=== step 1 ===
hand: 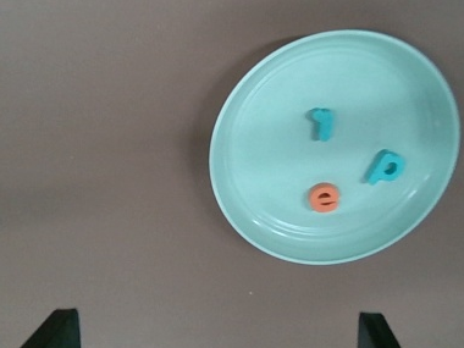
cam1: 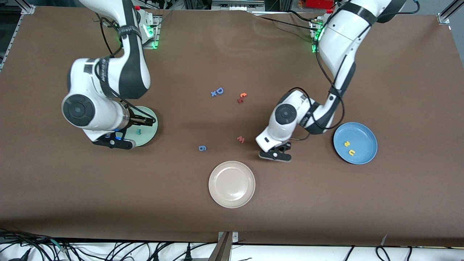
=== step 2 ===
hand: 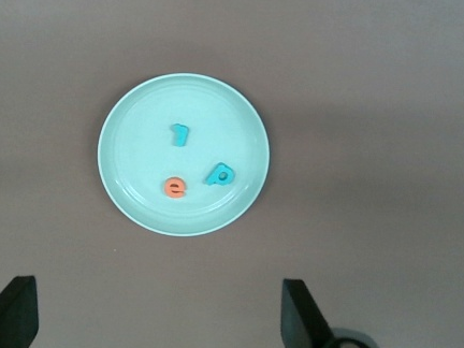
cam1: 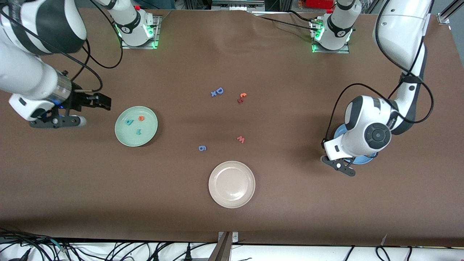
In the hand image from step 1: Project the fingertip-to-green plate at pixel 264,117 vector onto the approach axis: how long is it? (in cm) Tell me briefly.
21.2 cm forward.
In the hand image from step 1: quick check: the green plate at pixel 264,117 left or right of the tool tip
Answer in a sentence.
I'd say right.
